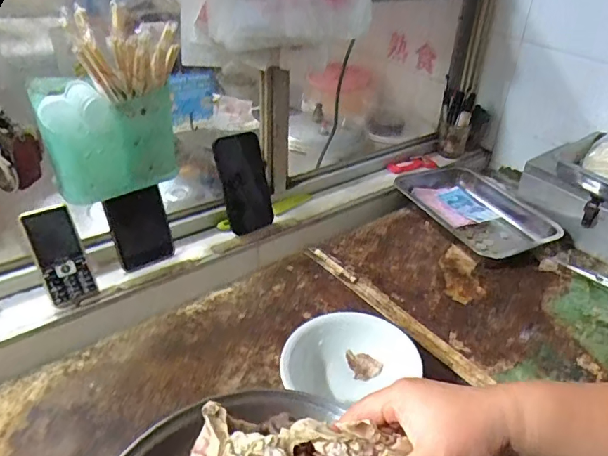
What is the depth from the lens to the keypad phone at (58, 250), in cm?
63.3
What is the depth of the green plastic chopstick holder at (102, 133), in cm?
58.6
